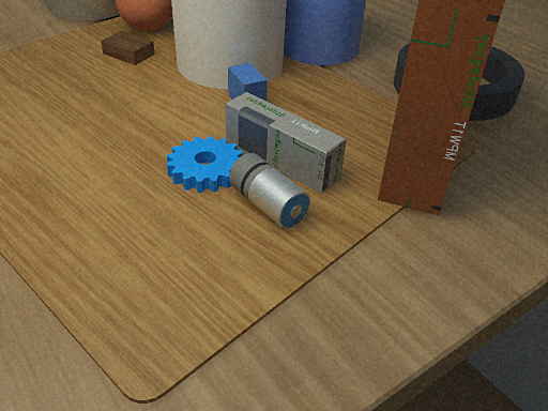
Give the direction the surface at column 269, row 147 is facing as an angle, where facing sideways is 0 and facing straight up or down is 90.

0°

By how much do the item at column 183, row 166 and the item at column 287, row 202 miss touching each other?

0.005 m

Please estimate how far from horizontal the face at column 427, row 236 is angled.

0°

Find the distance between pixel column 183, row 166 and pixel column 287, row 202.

0.085 m

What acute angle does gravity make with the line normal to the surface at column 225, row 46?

90°

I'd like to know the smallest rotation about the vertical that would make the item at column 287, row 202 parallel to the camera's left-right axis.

50°

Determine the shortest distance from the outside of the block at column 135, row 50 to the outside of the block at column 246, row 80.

0.097 m

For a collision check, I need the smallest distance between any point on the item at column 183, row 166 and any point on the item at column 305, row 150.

0.005 m

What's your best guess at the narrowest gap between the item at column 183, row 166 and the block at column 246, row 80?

0.051 m

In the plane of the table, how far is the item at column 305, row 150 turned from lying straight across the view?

40°

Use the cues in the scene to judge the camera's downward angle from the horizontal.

41°

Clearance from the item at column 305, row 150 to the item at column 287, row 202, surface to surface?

0.014 m

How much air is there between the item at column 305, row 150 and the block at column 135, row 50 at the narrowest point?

0.142 m

